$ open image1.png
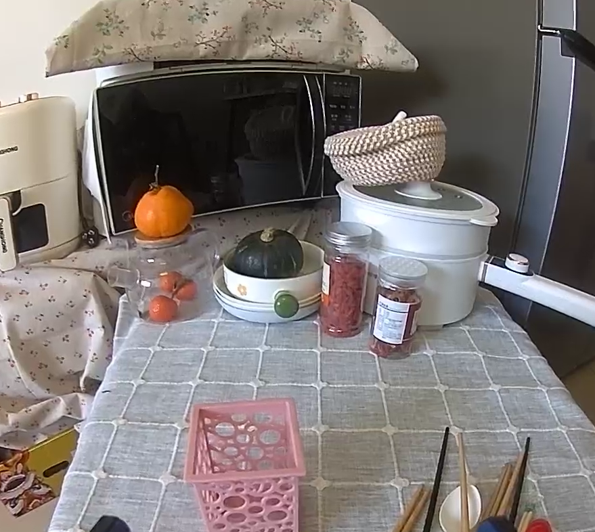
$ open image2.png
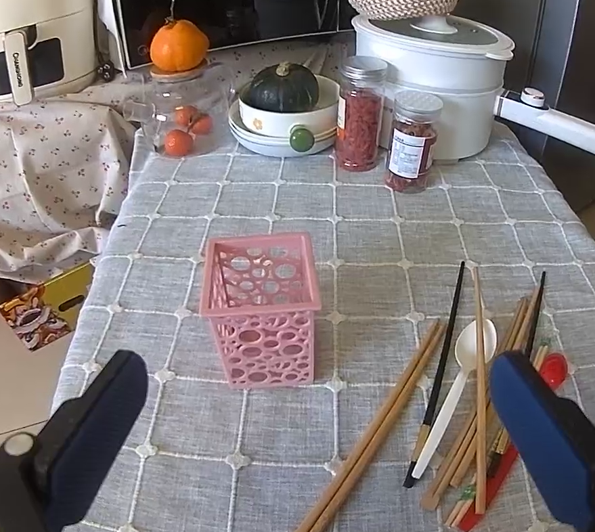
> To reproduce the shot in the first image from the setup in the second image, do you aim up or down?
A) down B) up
B
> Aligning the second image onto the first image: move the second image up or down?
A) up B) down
B
